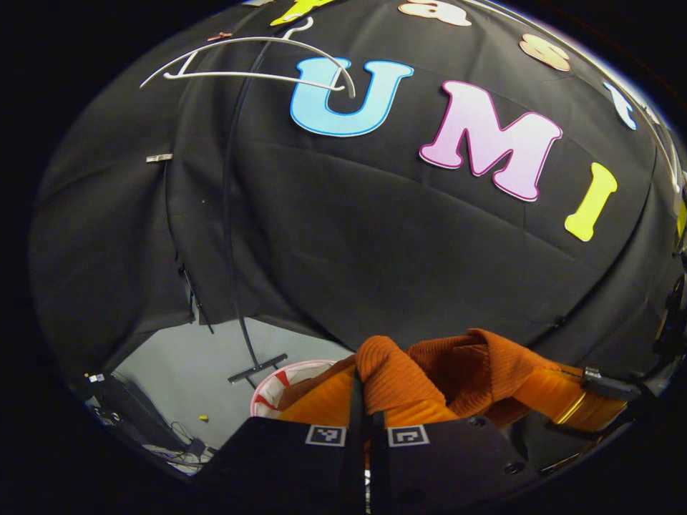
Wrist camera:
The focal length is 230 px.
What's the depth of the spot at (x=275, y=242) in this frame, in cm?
76.0
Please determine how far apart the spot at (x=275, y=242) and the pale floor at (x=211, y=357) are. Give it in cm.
72.1
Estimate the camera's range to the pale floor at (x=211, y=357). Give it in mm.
857
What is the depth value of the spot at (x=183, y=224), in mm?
779
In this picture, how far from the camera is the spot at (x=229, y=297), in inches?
37.9
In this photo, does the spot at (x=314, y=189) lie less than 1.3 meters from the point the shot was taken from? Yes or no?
Yes.
